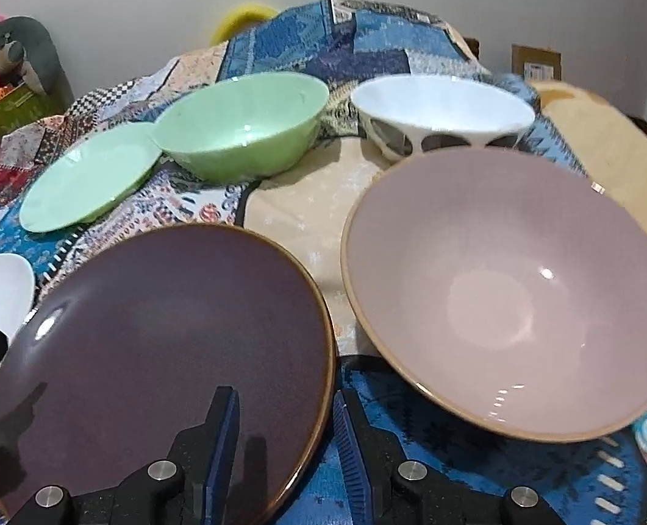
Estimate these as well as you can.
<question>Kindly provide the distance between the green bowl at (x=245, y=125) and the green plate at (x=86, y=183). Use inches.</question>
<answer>approximately 7.5 in</answer>
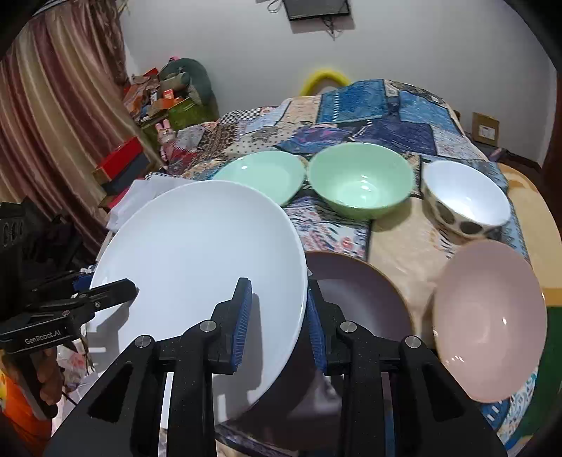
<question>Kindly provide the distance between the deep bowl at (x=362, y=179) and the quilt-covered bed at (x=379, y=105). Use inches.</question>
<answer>approximately 17.6 in</answer>
